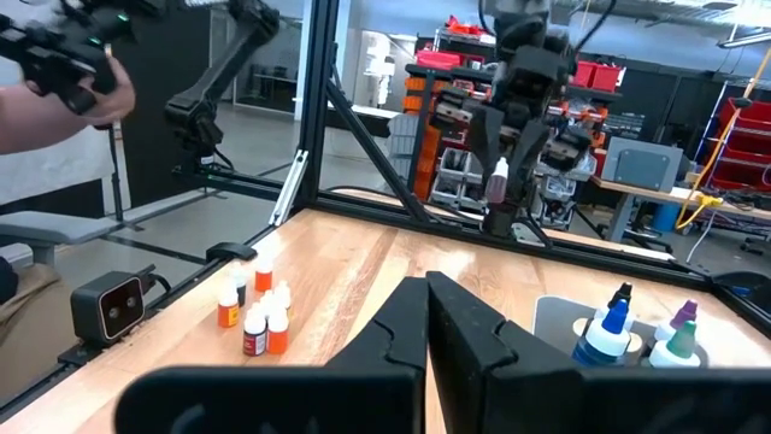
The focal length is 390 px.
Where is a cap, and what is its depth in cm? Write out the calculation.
Pixel: (614, 320)
Edge pixels: (608, 331), (627, 303)
Span in pixels = sqrt((627 - 608)**2 + (331 - 303)**2) = 34 px
Real span ~ 2.5 cm
Depth = focal length * real span / span in pixels = 390 * 2.5 / 34 = 28.7 cm
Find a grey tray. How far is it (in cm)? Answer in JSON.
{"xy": [558, 311], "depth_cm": 36.5}
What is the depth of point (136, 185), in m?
2.40
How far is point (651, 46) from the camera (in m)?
3.98
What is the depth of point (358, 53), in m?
4.74
